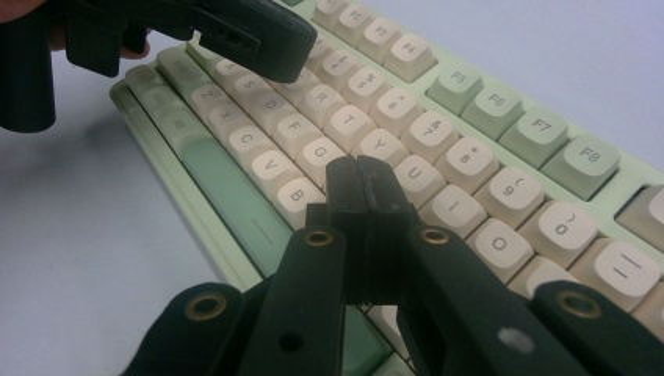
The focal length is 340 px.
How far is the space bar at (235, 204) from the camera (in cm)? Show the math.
Physical size ≈ 1.8 cm
Endpoints: (219, 217), (256, 190)
Size in the image = √((256 - 219)² + (217 - 190)²) = 46 px
Depth = focal length · physical size / size in the image = 340 · 1.8 / 46 = 13.3 cm
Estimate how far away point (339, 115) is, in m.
0.147
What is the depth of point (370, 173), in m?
0.091
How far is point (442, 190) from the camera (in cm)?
12.3
